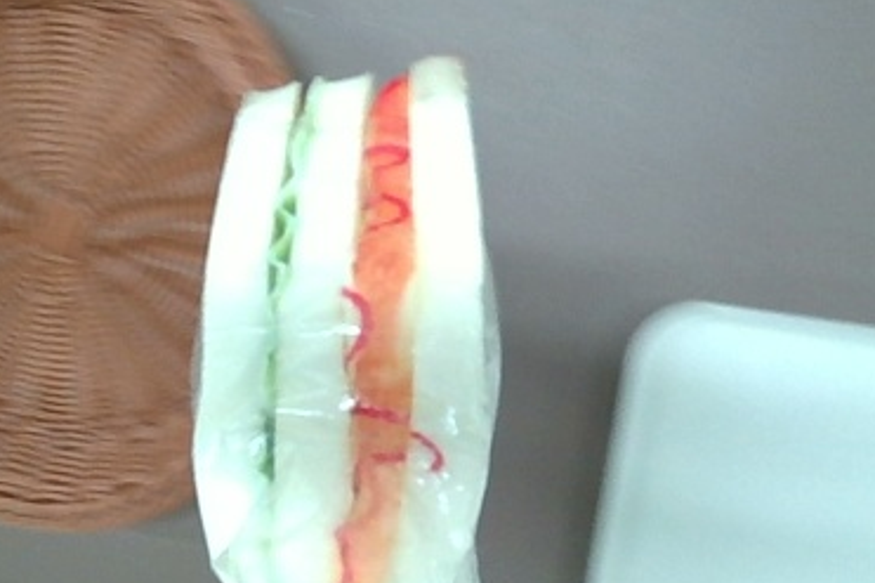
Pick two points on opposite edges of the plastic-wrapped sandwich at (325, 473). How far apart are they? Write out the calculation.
Real size ≈ 4.5 cm
Edge pixels: (198, 467), (485, 482)
Size in pixels = sqrt((485 - 198)^2 + (482 - 467)^2) = 287 px
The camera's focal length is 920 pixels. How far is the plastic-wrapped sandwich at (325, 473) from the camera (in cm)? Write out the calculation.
Distance = focal length * real size / size in pixels = 920 * 4.5 / 287 = 14.4 cm
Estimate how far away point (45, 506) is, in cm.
45.4
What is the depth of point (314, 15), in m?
0.443
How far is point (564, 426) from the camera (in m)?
0.460
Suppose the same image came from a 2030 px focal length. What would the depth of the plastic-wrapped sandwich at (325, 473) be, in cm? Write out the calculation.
Distance = focal length * real size / size in pixels = 2030 * 4.5 / 287 = 31.8 cm
